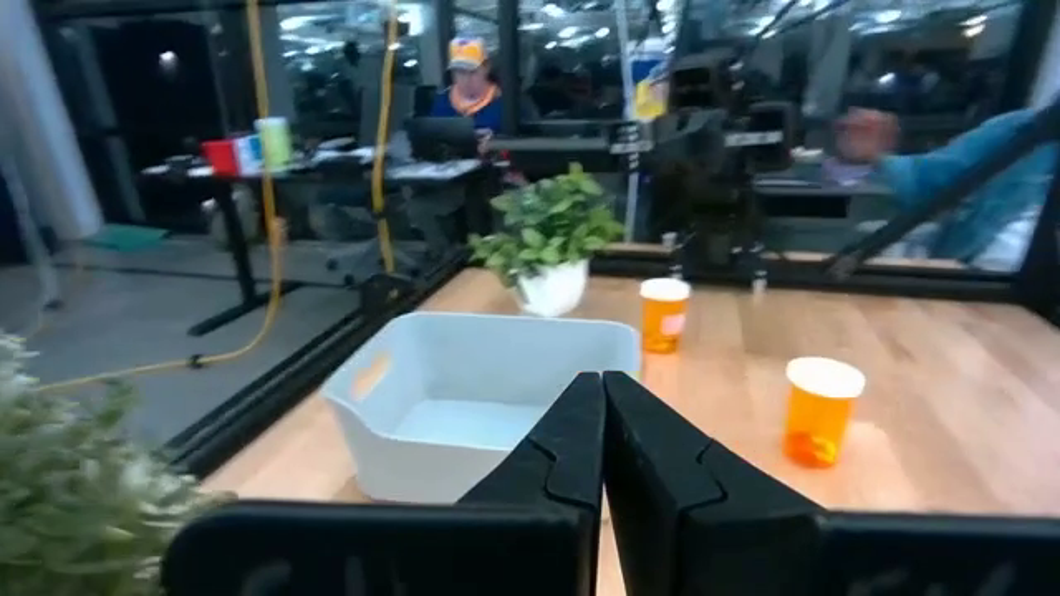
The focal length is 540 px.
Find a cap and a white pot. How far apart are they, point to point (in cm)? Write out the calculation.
Cap: at (466, 58), depth ≈ 228.1 cm
White pot: at (550, 292), depth ≈ 59.3 cm
Gap in the image plane ≈ 108.0 cm
Depth gap = 228.1 − 59.3 = 168.8 cm
Distance = √(gap in the image plane² + depth gap²) = √(108.0² + 168.8²) = 200.4 cm
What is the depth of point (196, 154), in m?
2.45
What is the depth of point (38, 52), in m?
3.19
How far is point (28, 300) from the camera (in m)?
2.90
